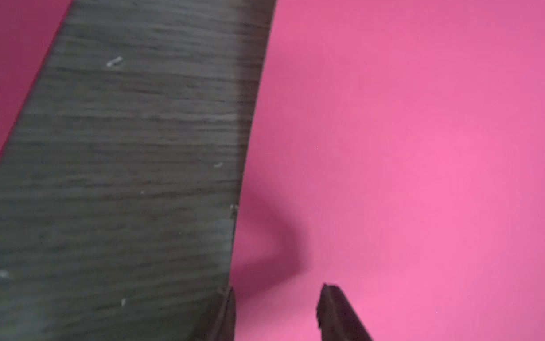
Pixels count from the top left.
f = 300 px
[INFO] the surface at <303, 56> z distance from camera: 9 cm
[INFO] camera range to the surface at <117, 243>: 8 cm
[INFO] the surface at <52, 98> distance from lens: 7 cm
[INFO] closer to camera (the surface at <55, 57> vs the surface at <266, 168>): The surface at <55, 57>
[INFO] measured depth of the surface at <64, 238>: 8 cm
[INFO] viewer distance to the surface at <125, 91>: 8 cm
